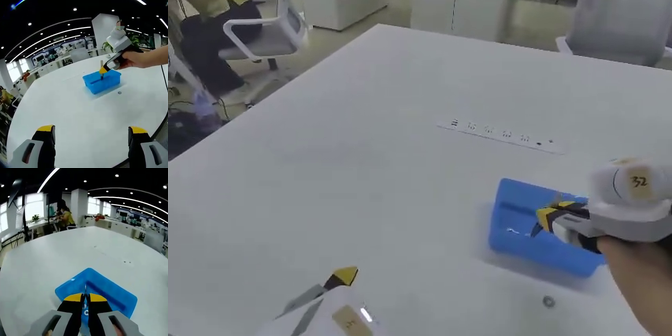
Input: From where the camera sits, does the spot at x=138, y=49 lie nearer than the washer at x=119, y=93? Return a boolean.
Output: True
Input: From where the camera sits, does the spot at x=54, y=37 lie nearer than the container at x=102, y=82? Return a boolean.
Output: False
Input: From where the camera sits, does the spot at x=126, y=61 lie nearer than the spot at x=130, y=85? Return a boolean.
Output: True
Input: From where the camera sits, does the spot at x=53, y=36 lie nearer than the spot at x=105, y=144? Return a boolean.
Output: False
